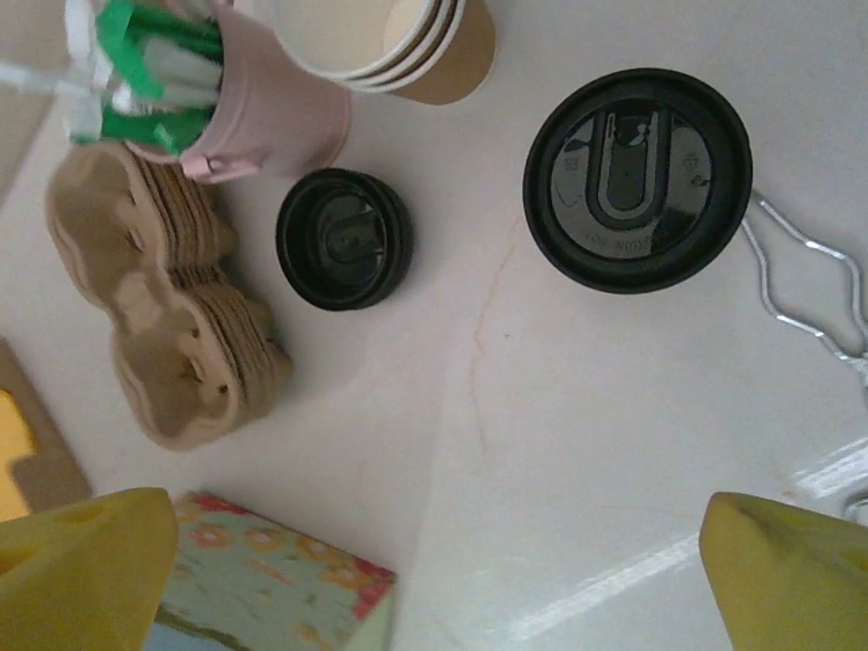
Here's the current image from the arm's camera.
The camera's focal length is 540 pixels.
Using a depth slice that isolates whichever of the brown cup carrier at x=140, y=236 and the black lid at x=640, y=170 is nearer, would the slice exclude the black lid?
no
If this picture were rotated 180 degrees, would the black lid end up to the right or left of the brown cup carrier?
left
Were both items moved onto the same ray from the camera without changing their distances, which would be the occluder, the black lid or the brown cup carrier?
the black lid
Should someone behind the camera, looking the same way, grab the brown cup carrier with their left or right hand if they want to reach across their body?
right
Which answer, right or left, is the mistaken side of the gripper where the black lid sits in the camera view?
left
